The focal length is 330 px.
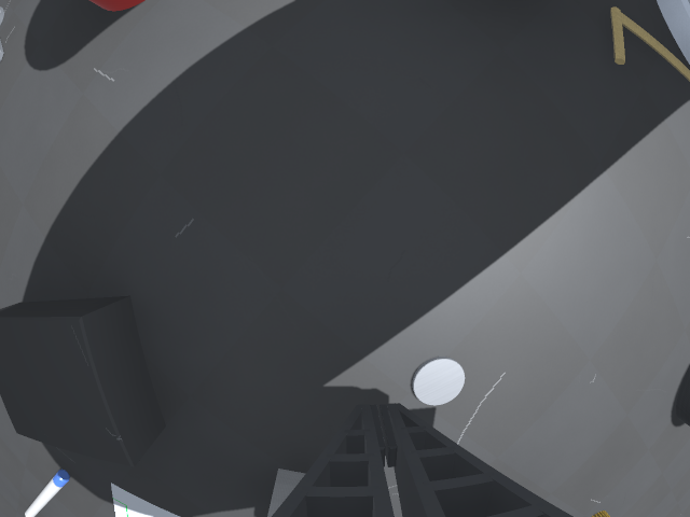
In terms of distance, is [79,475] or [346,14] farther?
[79,475]

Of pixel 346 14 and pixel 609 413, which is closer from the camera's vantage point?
pixel 346 14

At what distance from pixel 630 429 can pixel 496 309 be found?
0.122 m

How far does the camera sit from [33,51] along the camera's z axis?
0.278 feet

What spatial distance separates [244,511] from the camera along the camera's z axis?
0.369 ft

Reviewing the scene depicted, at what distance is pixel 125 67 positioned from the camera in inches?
3.51

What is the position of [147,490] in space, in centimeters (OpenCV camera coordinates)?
(-9.3, 11.0, 11.2)

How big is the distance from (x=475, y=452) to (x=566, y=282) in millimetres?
74

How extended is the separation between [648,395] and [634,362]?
32mm

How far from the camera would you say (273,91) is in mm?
92

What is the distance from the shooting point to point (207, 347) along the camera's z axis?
0.102 m

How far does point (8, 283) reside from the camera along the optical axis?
0.098 m

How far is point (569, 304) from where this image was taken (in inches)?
4.03

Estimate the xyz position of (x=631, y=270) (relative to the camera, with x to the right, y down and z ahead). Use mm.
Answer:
(116, 5, 101)

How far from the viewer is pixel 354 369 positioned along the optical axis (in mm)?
104

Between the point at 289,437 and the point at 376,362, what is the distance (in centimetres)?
4.3
